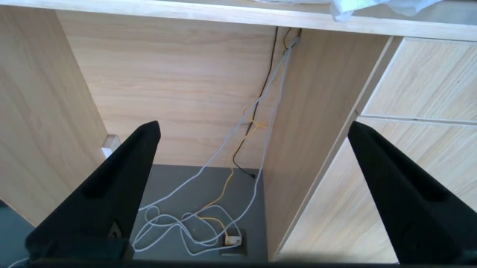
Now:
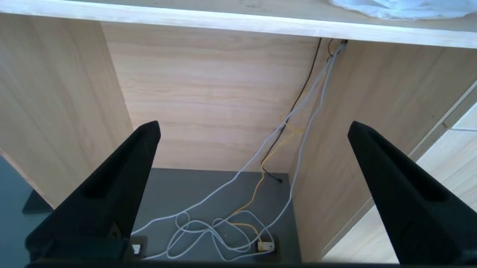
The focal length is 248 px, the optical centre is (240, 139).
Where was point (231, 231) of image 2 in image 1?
[199, 225]
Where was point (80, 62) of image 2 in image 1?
[30, 54]
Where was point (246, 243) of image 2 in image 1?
[212, 237]
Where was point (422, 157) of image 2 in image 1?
[341, 147]
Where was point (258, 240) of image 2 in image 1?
[225, 234]
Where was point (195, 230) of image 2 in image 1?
[163, 224]
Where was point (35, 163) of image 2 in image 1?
out of view
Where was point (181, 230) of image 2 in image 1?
[149, 224]
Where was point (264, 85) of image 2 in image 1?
[227, 79]
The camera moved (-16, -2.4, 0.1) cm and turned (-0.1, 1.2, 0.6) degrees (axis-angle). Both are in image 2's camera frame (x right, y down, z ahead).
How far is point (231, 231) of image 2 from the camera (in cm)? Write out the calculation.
Match in image 1: (199, 225)
Lens distortion: small
Without the rotation = (199, 225) rotated by (0.1, -1.2, -0.6) degrees = (195, 225)
Parallax in x = 195 - 231 = -36 px
Pixels from centre = 195 - 240 = -45 px
Depth = (focal length * move right - pixels from centre * move ahead) / parallax = (248 * (-16) - (-45) * 0.1) / (-36) = (-3968 - (-4.5)) / (-36) = -3963.5 / (-36) = 110.1 cm
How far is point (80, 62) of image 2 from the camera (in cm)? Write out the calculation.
Match in image 1: (30, 54)
Lens distortion: small
Without the rotation = (30, 54) rotated by (0.1, -1.2, -0.6) degrees = (20, 54)
Parallax in x = 20 - 80 = -60 px
Pixels from centre = 20 - 240 = -220 px
Depth = (focal length * move right - pixels from centre * move ahead) / parallax = (248 * (-16) - (-220) * 0.1) / (-60) = (-3968 - (-22)) / (-60) = -3946 / (-60) = 65.8 cm
